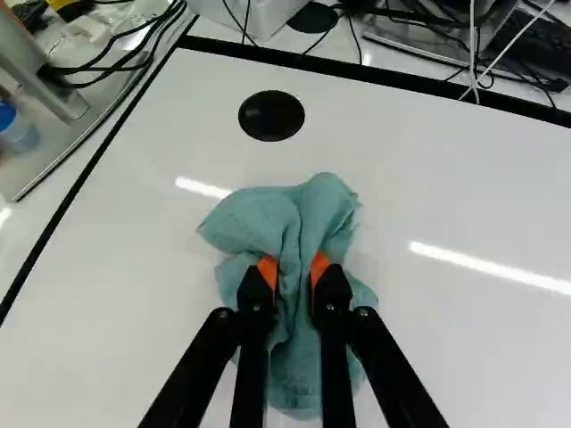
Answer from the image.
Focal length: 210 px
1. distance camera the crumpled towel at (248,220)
about 174 mm
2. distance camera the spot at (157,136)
about 260 mm
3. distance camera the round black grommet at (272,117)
about 275 mm
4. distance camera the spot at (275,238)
about 164 mm
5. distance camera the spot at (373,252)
about 216 mm
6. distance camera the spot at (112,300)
about 195 mm
